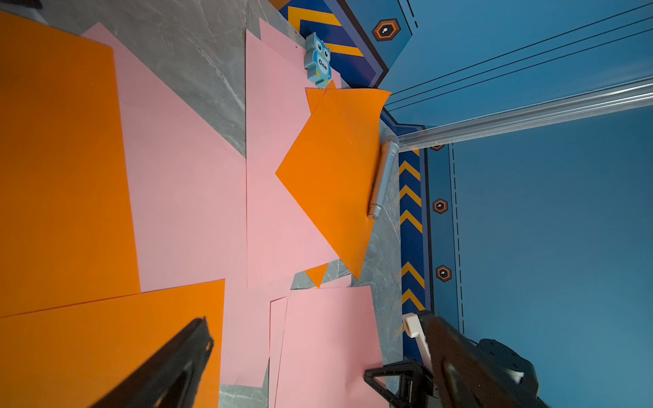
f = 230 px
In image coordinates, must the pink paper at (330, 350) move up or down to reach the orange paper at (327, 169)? up
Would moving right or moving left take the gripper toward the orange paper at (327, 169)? right
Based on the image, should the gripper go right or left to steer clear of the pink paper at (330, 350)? left
